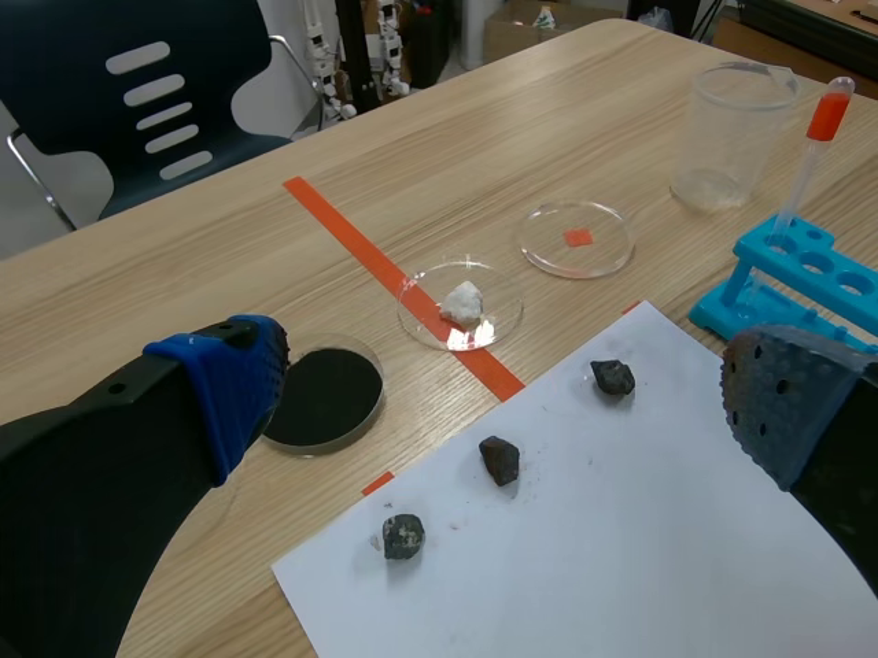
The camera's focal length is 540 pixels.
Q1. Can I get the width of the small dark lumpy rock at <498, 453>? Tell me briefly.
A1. I'd estimate 20 mm.

